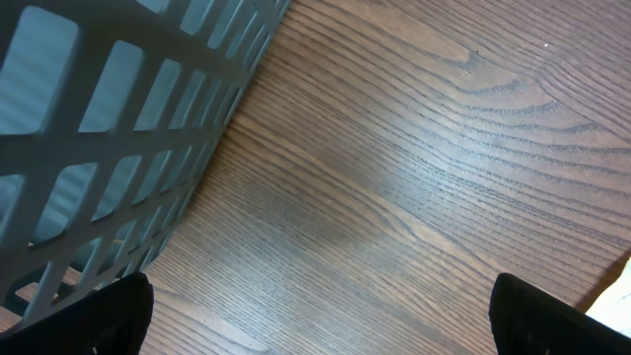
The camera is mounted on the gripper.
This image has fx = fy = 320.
Check: the grey basket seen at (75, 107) lies to the left of the end effector? True or false?
Answer: True.
up or down, end-effector frame, gripper line to the grey basket, how far
Reply in plain English.
Answer: In the wrist camera image, the vertical offset of the grey basket from the gripper's pointing line is 5.4 cm up.
